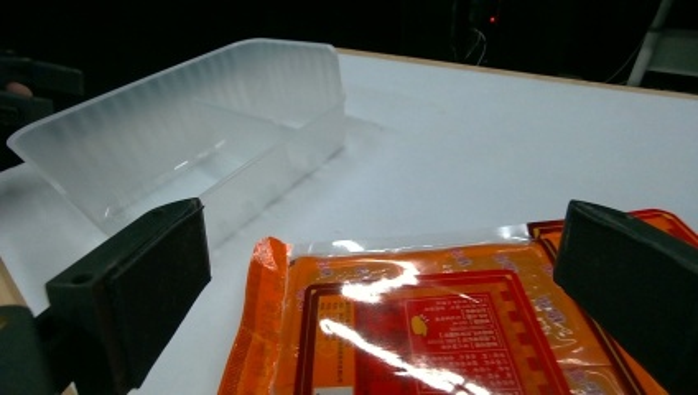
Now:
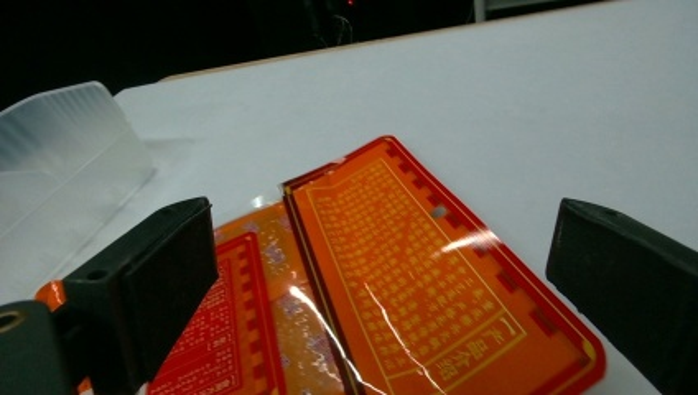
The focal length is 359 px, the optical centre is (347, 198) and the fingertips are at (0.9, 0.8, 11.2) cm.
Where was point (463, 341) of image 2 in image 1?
out of view
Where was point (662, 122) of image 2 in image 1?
out of view
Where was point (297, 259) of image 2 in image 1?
[585, 330]
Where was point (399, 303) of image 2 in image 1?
out of view
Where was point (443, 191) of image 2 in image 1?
out of view
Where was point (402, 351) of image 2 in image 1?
out of view
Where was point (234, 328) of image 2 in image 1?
[521, 387]
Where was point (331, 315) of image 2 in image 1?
out of view
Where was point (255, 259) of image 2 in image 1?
[526, 307]
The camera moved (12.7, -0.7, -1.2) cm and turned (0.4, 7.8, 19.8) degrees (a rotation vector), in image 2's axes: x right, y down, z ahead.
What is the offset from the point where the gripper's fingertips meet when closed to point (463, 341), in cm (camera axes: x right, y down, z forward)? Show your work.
Match in image 1: out of view, so can't triangulate
Depth by eye: about 13.6 cm
Right of the camera = (x - centre x) * depth / focal length = (463 - 347) * 13.6 / 359 = 4.4 cm
Down from the camera = (y - centre y) * depth / focal length = (341 - 198) * 13.6 / 359 = 5.4 cm
Offset = (right, down, depth) - fingertips = (4.4, 5.4, 13.6) - (0.9, 0.8, 11.2) = (3.5, 4.6, 2.4) cm
Is that point where the fingertips would close? no
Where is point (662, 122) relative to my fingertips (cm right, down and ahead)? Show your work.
Match in image 1: out of view, so can't triangulate
Depth by eye: about 21.0 cm
Right of the camera: about 18.7 cm
Down from the camera: about -4.5 cm
Offset = (right, down, depth) - fingertips = (18.7, -4.5, 21.0) - (0.9, 0.8, 11.2) = (17.8, -5.3, 9.8) cm
Is that point where the fingertips would close? no
